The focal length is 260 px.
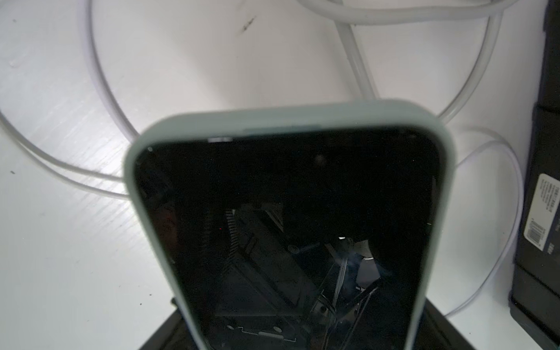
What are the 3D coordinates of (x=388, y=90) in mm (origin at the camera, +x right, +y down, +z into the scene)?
(71, -51, 163)

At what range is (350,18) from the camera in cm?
13.7

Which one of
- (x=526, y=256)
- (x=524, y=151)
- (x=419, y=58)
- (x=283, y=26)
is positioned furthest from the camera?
(x=526, y=256)

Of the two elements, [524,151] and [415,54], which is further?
[524,151]

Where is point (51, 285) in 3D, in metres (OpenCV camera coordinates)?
(-0.137, 0.062, 0.178)

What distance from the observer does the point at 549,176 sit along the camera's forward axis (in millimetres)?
201

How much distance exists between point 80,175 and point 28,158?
22 mm

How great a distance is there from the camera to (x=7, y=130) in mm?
138

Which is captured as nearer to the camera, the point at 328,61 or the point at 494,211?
the point at 328,61

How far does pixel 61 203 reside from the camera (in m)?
0.158

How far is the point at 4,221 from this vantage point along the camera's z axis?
15.7cm

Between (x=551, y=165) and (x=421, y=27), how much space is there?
0.167 m

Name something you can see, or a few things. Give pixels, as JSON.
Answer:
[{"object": "dark-screened phone", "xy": [287, 216]}]

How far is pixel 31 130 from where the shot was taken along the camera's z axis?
14.0 centimetres

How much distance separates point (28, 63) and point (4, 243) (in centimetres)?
9.6

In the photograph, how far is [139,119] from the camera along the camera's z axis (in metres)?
0.146

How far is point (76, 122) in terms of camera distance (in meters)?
0.142

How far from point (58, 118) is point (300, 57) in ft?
0.407
